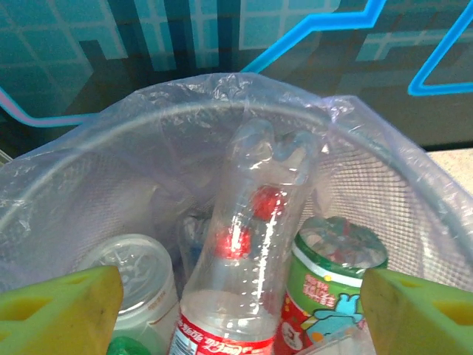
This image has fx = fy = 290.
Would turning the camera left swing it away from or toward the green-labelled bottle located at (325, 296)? Away from.
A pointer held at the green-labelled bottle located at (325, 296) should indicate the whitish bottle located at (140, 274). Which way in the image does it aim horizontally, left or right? Left.
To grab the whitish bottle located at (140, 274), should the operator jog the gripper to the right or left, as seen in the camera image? Left.
